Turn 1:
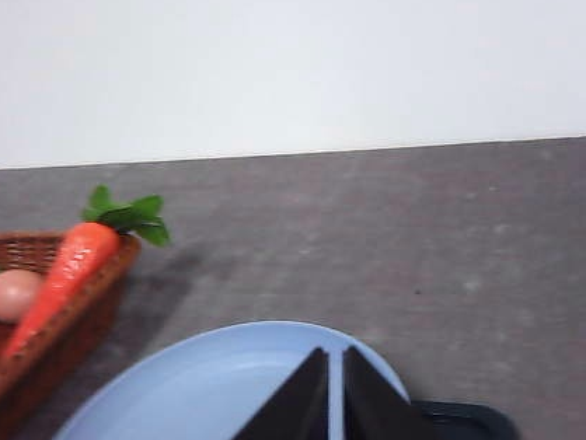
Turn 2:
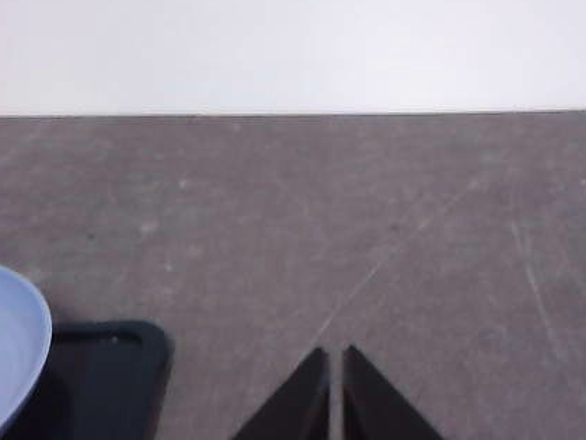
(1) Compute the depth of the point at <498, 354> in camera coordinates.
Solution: Around 34.8 cm
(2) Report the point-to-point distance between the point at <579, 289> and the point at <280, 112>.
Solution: Around 42.2 cm
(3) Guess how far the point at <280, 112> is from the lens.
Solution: Around 73.3 cm
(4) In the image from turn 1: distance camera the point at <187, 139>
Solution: Around 82.8 cm
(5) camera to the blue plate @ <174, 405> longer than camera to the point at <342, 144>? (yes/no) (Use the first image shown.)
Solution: No
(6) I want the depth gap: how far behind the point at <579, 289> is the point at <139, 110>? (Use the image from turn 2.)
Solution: Around 32.8 cm
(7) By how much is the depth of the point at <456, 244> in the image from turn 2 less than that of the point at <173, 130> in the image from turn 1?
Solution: 37.1 cm
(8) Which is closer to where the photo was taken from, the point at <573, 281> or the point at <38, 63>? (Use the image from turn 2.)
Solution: The point at <573, 281>
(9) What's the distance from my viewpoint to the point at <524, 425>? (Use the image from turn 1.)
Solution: Around 34.0 cm
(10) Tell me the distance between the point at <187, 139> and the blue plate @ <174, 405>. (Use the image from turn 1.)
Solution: Around 48.5 cm
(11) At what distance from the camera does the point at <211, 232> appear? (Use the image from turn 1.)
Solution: Around 63.4 cm
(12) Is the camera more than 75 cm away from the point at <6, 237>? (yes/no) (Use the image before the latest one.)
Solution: No
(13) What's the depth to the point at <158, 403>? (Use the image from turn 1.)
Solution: Around 40.0 cm
